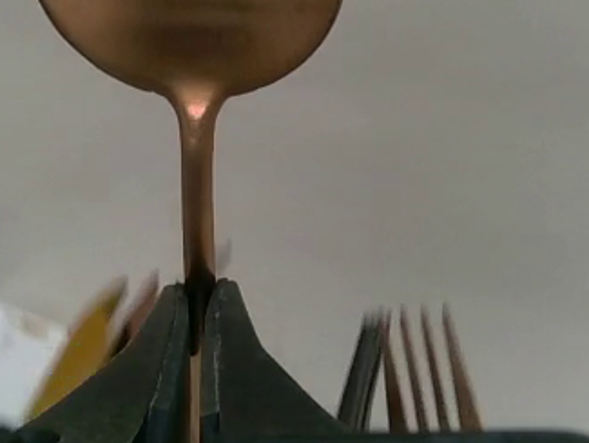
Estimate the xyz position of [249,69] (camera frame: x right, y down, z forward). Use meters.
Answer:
(-0.008, -0.026, 0.125)

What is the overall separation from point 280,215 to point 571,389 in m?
0.163

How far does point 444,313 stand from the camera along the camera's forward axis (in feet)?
1.177

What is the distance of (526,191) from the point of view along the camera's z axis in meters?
0.311

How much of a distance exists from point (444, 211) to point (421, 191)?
14 mm

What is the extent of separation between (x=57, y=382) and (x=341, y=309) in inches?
7.40

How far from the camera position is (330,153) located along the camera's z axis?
34.1 cm

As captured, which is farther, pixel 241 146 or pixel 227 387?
pixel 241 146

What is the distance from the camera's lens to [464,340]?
364mm

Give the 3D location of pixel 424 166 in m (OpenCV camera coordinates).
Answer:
(0.057, -0.025, 0.324)

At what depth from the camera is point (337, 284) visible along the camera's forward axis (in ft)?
1.244

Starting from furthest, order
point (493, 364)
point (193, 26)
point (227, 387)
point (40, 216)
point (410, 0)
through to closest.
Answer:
point (40, 216)
point (493, 364)
point (410, 0)
point (193, 26)
point (227, 387)

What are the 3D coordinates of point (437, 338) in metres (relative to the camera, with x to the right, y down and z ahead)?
(0.071, 0.059, 0.369)

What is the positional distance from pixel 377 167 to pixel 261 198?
6.8 centimetres

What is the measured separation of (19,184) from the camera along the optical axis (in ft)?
1.477

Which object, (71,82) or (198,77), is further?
(71,82)

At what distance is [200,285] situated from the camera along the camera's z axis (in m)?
0.137

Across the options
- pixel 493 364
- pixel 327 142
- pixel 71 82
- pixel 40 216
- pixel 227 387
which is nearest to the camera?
pixel 227 387

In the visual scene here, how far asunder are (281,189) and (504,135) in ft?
0.371

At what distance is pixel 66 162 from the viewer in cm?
42.0

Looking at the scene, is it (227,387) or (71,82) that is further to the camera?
(71,82)

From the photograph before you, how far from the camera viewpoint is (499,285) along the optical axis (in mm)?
340

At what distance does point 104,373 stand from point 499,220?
0.256m
